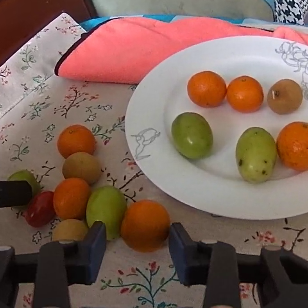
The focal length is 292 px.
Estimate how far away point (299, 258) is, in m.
0.075
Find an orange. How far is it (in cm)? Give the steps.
Pixel: (145, 225)
Edges: (139, 251), (152, 200)
Size in the image = sqrt((152 - 139)^2 + (251 - 200)^2) = 53 px
Real size ≈ 3.1 cm
Depth = focal length * real size / size in the image = 292 * 3.1 / 53 = 17.1 cm
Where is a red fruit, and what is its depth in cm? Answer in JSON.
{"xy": [39, 208], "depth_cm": 20.9}
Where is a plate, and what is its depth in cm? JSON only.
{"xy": [155, 108], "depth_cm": 24.6}
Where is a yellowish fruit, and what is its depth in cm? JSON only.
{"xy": [69, 230], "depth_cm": 18.1}
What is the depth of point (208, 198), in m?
0.175
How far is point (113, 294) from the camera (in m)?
0.167
